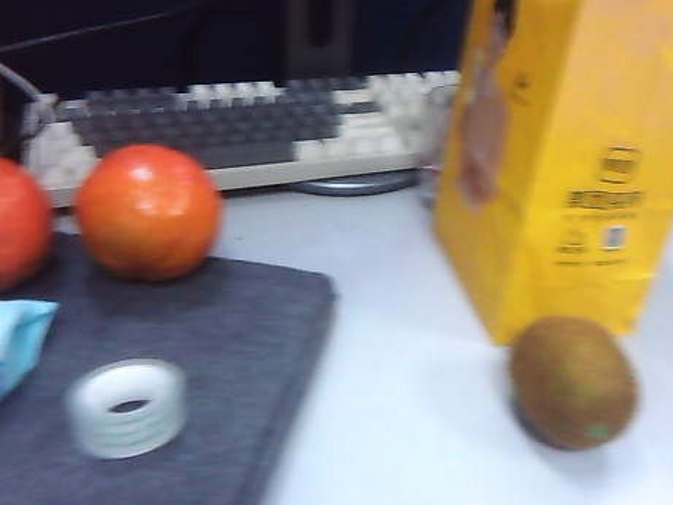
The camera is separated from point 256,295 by 39.0 cm.
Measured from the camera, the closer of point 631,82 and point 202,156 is point 631,82.
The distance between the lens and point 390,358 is 38.2 cm.
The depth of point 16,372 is 31.7 cm.
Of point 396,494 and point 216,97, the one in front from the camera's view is point 396,494.
